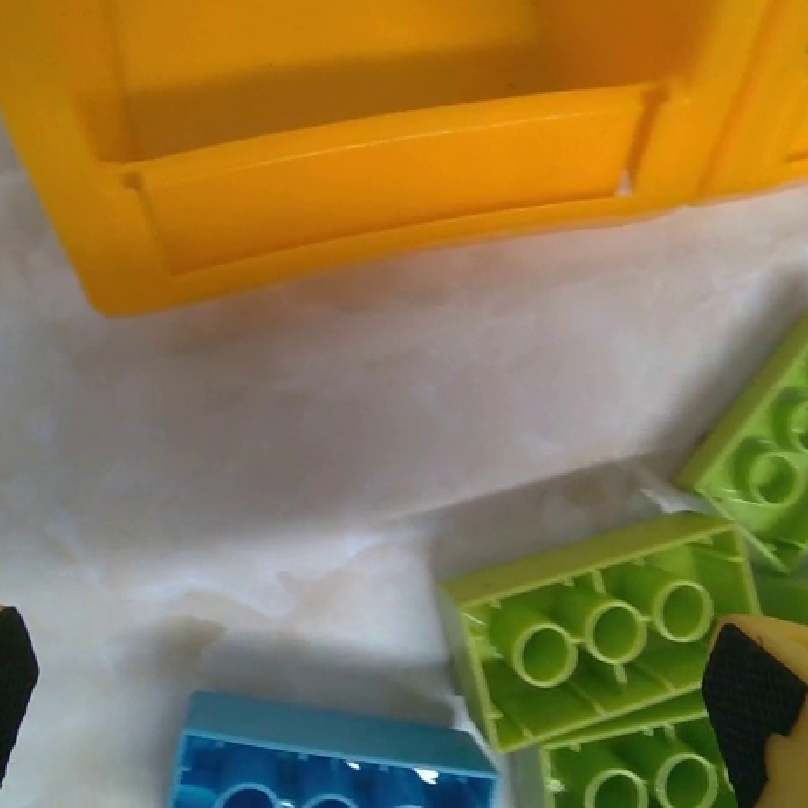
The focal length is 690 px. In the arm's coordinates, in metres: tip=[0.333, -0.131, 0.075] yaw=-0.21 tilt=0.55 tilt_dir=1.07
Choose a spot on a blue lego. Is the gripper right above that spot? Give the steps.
Blue lego: pixel (328, 765)
Spot straight below the gripper: (317, 566)
Error right in the image ≈ 0.001 m
Error up in the image ≈ -0.038 m
Image right, in the arm's axes = (cos(yaw), sin(yaw)) = (cos(-0.21), sin(-0.21)) = (0.978, -0.208)
Image up, in the arm's axes = (-sin(yaw), cos(yaw)) = (0.208, 0.978)
Move = error right × image right + error up × image up = 0.001 × (0.978, -0.208) + (-0.038) × (0.208, 0.978) = (-0.007, -0.037) m
Goal = tip + move = (0.333, -0.131) + (-0.007, -0.037) = (0.326, -0.168) m
Distance to move = √((-0.007)² + (-0.037)²) = 0.038 m
Lined up (within 0.02 m)? 0.038 ≥ 0.02, so no
